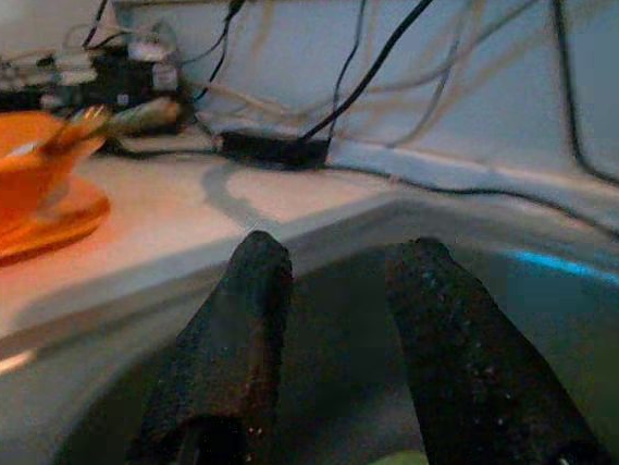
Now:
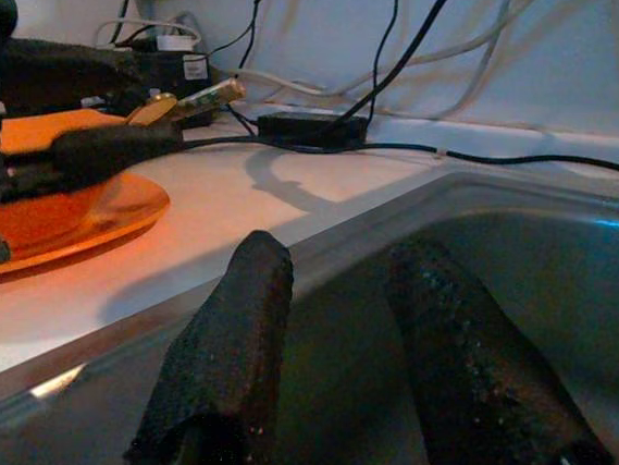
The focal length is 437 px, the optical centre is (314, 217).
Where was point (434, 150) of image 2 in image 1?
[389, 176]
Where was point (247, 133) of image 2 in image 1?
[210, 146]
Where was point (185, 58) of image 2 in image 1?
[155, 67]
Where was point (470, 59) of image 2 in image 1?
[424, 91]
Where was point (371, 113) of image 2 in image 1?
[330, 136]
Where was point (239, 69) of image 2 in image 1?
[209, 82]
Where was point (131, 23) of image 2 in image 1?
[104, 28]
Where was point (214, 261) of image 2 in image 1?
[150, 271]
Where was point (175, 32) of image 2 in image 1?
[150, 40]
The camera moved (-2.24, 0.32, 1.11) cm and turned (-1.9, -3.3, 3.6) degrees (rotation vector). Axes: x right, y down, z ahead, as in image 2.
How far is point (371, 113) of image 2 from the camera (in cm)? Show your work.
Match in image 1: (330, 136)
Lens distortion: small
Without the rotation = (330, 136) rotated by (1.9, 3.3, -3.6) degrees = (350, 119)
Disparity in x = 350 − 371 = -21 px
Pixels from centre = 350 − 314 = 36 px
Depth = (focal length × move right − pixels from centre × move ahead) ÷ disparity = (437 × (-2.24) − 36 × 1.11) ÷ (-21) = (-978.88 − 39.96) ÷ (-21) = -1018.84 ÷ (-21) = 48.5 cm
